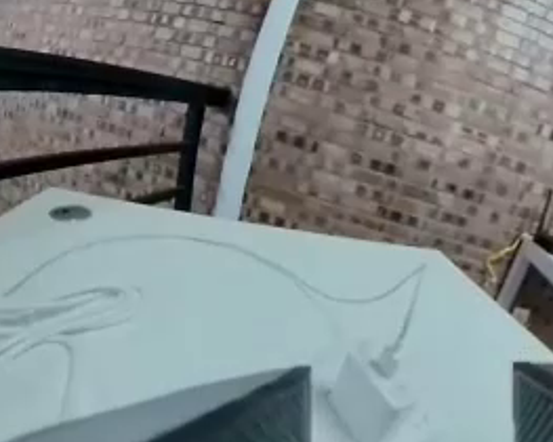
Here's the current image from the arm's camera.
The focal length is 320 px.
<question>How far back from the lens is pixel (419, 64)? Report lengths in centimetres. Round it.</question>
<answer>102</answer>
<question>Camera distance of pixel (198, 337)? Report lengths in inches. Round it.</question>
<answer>12</answer>
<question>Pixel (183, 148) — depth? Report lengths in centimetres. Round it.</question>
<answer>120</answer>
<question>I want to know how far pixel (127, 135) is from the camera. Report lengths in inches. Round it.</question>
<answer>60</answer>
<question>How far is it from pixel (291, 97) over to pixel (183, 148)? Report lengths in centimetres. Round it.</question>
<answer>45</answer>
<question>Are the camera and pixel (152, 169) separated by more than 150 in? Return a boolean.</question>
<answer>False</answer>
